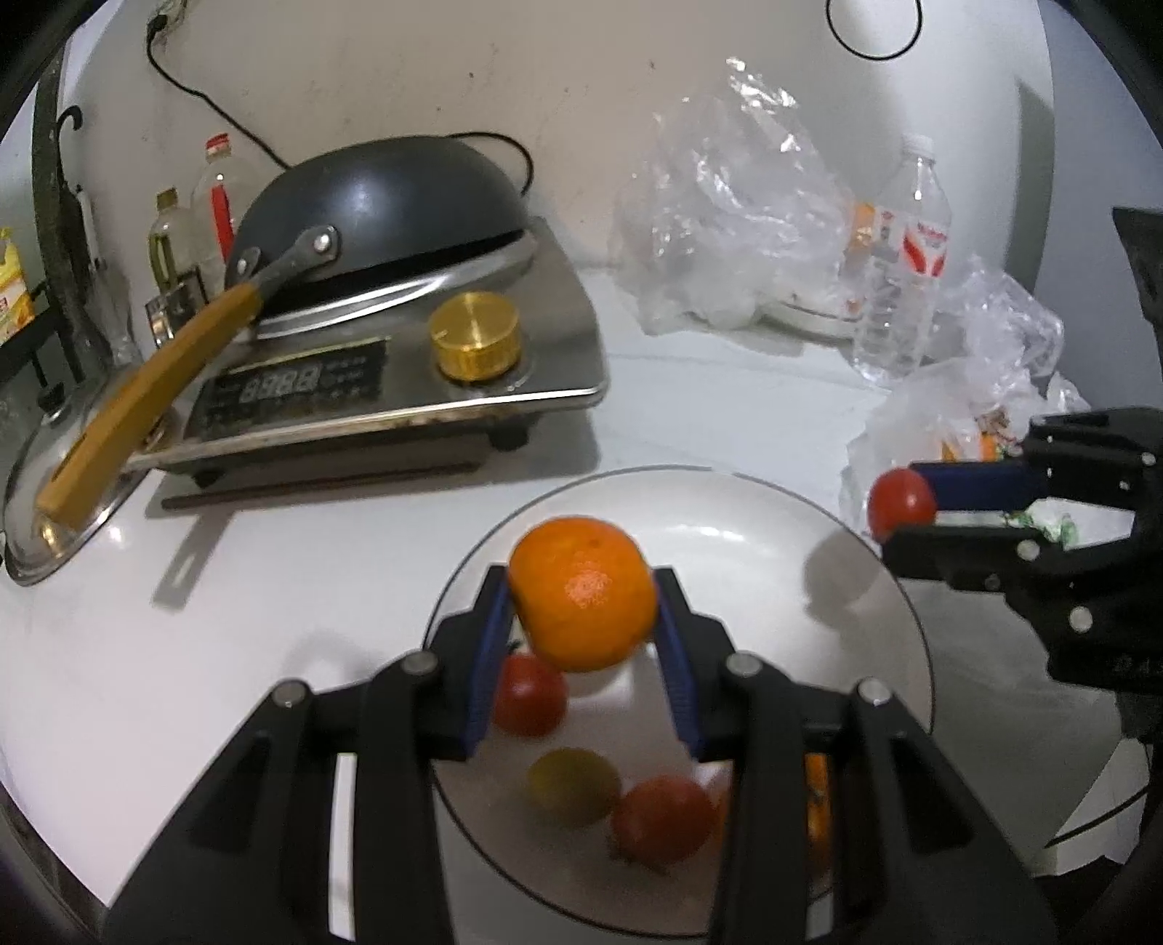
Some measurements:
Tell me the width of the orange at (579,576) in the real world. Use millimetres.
34 mm
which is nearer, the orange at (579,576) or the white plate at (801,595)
the orange
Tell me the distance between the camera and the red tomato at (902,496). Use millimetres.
112 mm
